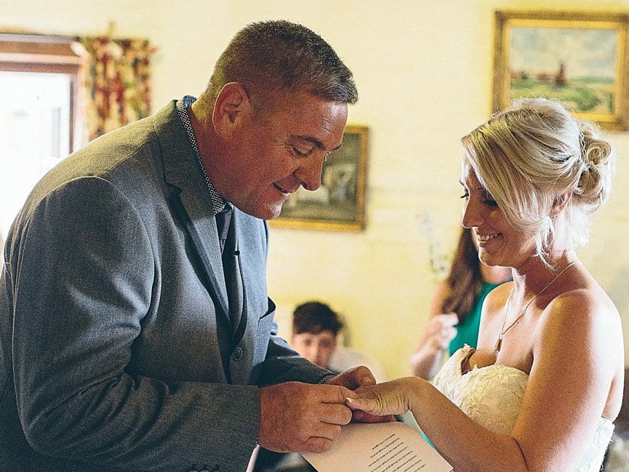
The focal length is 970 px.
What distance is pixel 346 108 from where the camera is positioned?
1797 millimetres

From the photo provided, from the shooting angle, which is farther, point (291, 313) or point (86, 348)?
point (291, 313)

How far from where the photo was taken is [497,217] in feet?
6.68

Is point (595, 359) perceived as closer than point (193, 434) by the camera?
No

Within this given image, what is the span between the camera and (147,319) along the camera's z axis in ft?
5.35

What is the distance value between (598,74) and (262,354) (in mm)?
3519

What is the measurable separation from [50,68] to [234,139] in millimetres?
3820

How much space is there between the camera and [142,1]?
17.2ft

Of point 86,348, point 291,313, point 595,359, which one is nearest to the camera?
point 86,348

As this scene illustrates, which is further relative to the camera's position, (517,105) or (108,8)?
(108,8)

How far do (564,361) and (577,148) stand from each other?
460mm

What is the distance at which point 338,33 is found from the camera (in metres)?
5.20

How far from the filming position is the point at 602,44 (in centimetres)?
492

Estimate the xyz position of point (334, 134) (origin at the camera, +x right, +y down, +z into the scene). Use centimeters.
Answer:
(4, -19, 180)

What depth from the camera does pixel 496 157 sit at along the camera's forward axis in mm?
1995

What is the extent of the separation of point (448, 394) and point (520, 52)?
122 inches

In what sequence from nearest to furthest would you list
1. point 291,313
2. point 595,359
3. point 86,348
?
1. point 86,348
2. point 595,359
3. point 291,313

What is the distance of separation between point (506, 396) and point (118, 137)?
94cm

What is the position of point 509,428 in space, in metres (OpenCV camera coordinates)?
(0.39, 0.39, 1.95)

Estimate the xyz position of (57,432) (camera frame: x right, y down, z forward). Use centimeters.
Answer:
(-40, 31, 152)

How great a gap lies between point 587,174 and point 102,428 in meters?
1.17

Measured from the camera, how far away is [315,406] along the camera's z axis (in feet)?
5.48

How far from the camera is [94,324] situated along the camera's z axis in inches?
59.1
